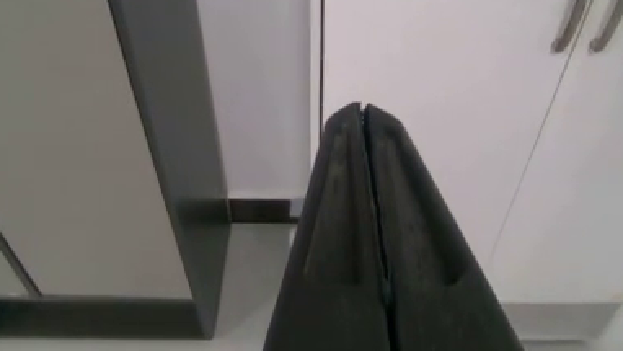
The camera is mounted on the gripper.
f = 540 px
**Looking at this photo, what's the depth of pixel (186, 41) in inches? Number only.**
28.6

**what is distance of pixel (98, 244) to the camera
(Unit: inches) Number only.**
29.6

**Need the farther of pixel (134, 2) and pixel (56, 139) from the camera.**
pixel (56, 139)

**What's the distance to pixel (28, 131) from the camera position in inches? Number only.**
23.5

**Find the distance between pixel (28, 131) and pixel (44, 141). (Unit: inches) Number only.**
0.8

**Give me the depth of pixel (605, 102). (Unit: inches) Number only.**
21.9

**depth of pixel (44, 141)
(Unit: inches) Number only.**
23.9

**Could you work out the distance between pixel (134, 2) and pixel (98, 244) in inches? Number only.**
14.8

